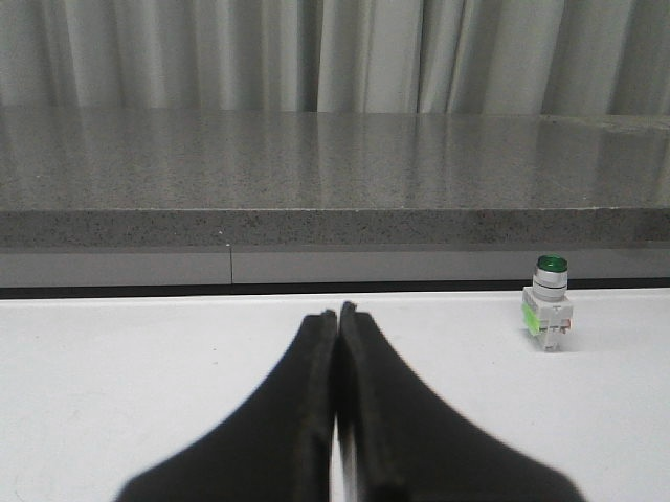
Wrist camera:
Q1. The spot at (350, 432) from the spot at (77, 45), distance?
A) 2.27 meters B) 1.15 meters
A1. B

Q2. What's the distance from my viewpoint to the spot at (608, 114)?
A) 1.17 meters B) 0.27 meters C) 0.56 meters
A2. A

Q3. please estimate depth for the spot at (77, 45)
A) 1.03 meters B) 1.85 meters
A3. A

Q4. please estimate depth for the spot at (422, 73)
A) 0.34 meters B) 1.10 meters C) 0.50 meters D) 0.74 meters
A4. B

